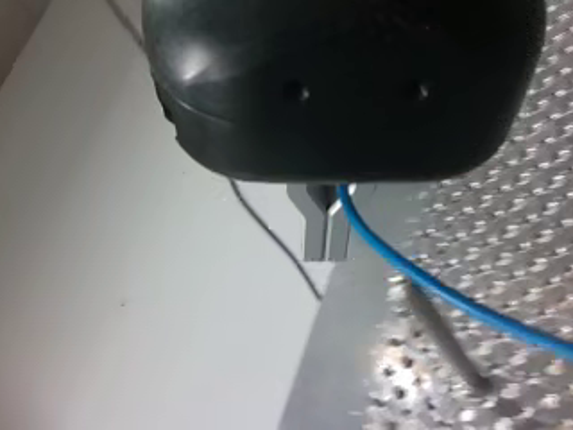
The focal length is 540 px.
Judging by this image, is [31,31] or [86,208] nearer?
[86,208]

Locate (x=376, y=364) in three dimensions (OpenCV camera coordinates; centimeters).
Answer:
(5.9, 9.7, 35.1)

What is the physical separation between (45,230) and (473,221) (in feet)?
5.312

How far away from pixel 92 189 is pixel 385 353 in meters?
1.532

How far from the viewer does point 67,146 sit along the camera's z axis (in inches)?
74.51

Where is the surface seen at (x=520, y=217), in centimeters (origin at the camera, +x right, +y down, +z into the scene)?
(15.2, 0.2, 35.7)

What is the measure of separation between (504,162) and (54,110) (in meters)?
1.977

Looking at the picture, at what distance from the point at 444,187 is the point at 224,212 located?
1.067 m

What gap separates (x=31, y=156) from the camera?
1.960 meters

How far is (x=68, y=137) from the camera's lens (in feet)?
6.277

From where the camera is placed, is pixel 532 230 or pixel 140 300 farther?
pixel 140 300

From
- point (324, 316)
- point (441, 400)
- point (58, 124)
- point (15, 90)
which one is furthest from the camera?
point (15, 90)

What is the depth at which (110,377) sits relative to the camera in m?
1.334

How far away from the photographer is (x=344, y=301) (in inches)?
15.07

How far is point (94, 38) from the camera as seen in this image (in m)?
2.167

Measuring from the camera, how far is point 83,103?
1.980m

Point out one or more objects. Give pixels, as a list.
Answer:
- blue cable (477, 314)

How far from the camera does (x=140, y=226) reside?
1.534m
